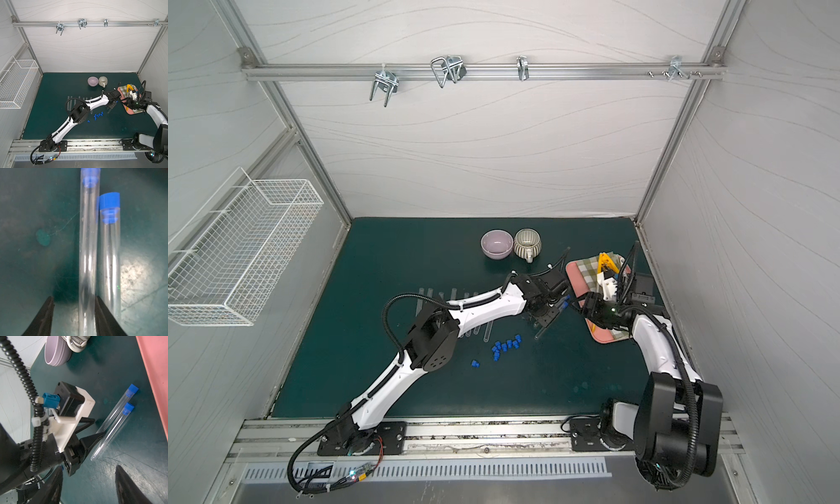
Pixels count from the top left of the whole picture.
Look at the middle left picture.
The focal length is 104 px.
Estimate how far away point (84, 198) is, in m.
0.083
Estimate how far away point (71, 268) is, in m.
0.093
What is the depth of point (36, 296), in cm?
9.7
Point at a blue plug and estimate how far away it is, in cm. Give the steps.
Pixel: (109, 199)
Edges: (99, 207), (119, 207)
Apparent span = 119 - 99 = 20 px
Real span ≈ 1.5 cm
Depth = focal length · real span / apparent span = 104 · 1.5 / 20 = 7.8 cm
